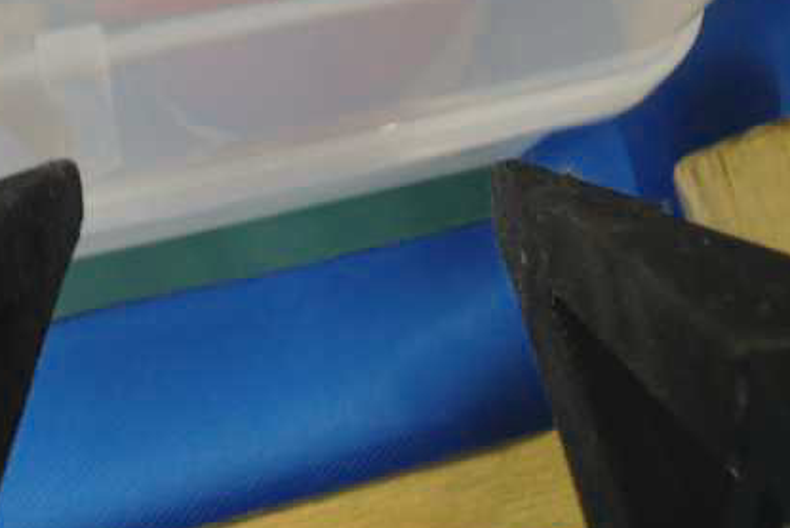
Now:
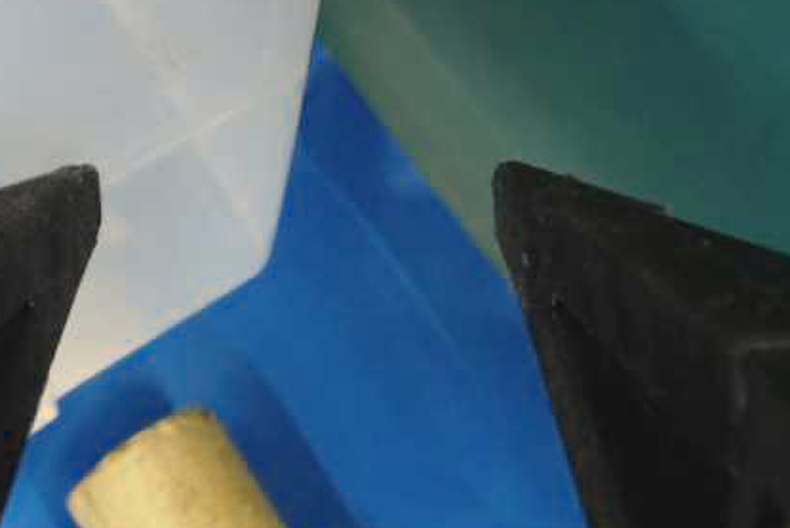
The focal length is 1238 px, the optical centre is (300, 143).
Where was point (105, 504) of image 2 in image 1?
[732, 181]
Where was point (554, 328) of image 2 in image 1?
on the gripper
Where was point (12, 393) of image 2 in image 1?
on the gripper
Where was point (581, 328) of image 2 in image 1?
on the gripper
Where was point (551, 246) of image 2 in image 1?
on the gripper
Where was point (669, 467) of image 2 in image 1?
on the gripper
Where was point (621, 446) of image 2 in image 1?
on the gripper
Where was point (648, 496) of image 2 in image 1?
on the gripper
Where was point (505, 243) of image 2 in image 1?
on the gripper
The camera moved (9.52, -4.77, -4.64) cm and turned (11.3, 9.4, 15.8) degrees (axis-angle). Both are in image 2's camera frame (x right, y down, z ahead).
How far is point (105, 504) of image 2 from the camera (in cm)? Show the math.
Match in image 1: (732, 181)
Lens distortion: small
Without the rotation = (732, 181) rotated by (-11.3, -9.4, -15.8) degrees = (549, 330)
Parallax in x = 549 - 105 = 444 px
Pixels from centre = 549 - 300 = 249 px
Depth = (focal length * move right - pixels from centre * move ahead) / parallax = (1238 * 9.52 - 249 * (-4.64)) / 444 = (11785.76 - (-1155.36)) / 444 = 12941.12 / 444 = 29.1 cm
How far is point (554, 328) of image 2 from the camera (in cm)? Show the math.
Match in image 1: it moves with the camera, so can't triangulate
Estimated depth: about 13.4 cm
